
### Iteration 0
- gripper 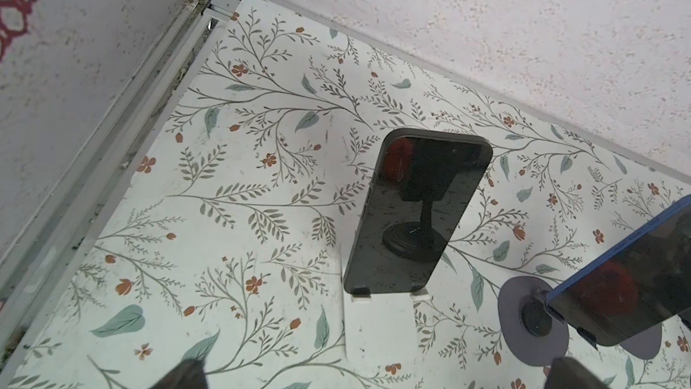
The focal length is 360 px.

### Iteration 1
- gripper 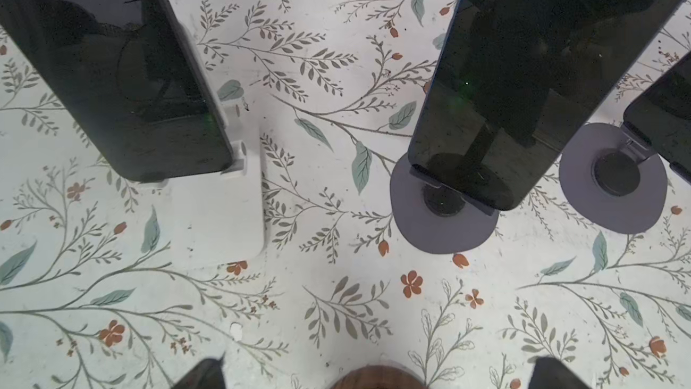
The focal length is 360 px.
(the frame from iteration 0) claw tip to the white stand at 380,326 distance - 22.7 centimeters
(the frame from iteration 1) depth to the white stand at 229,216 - 25.4 centimeters
